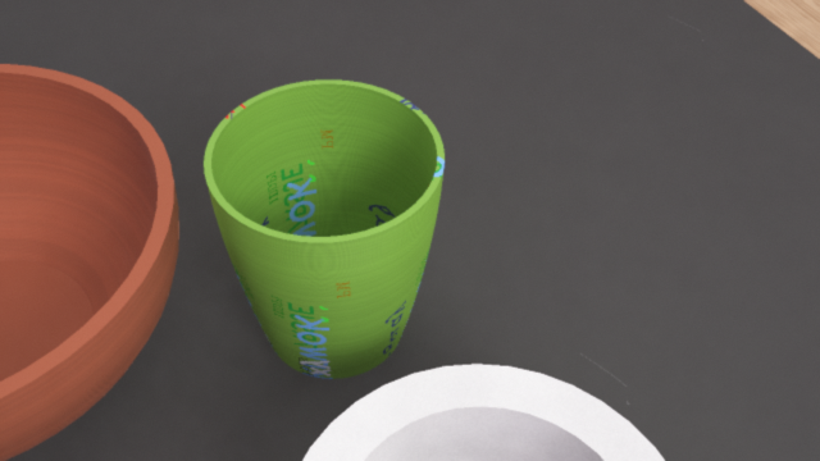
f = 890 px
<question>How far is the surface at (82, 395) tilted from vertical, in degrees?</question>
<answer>14</answer>
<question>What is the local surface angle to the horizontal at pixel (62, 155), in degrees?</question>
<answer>66</answer>
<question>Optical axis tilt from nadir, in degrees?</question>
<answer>43</answer>
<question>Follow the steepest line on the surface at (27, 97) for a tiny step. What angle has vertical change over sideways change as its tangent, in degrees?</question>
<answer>85</answer>
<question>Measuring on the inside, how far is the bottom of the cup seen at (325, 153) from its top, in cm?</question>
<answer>8</answer>
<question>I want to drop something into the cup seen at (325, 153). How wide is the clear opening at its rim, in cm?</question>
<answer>6</answer>
